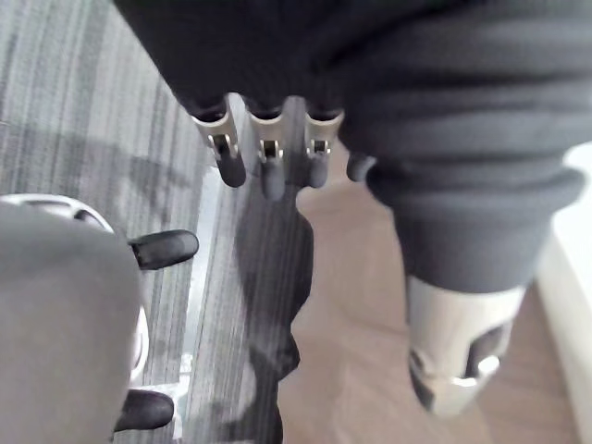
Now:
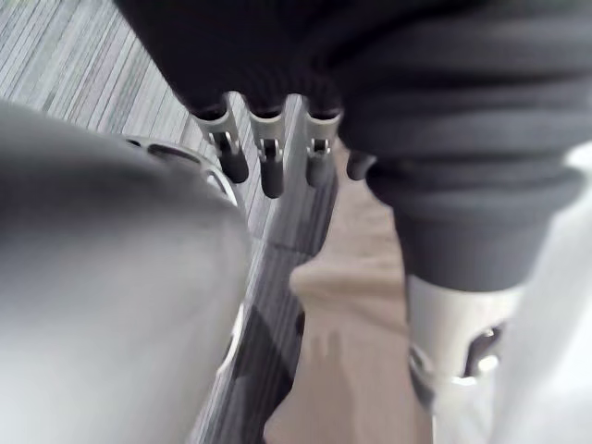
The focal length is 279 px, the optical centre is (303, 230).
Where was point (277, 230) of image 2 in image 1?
hidden
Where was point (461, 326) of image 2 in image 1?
on the gripper
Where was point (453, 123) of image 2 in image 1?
on the gripper
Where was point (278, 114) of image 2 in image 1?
on the gripper
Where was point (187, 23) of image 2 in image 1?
on the gripper
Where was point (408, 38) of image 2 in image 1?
on the gripper
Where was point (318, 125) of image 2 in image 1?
on the gripper
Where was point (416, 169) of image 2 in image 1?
on the gripper
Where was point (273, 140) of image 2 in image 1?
on the gripper
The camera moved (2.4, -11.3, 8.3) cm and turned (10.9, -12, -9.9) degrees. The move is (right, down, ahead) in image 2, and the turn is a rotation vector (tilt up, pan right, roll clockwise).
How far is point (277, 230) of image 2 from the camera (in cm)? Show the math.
Same point in image 1: hidden, so can't triangulate
Estimated depth ≈ 54.1 cm
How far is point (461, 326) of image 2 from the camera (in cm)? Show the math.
Same point in image 1: it moves with the camera, so can't triangulate
Estimated depth ≈ 6.8 cm
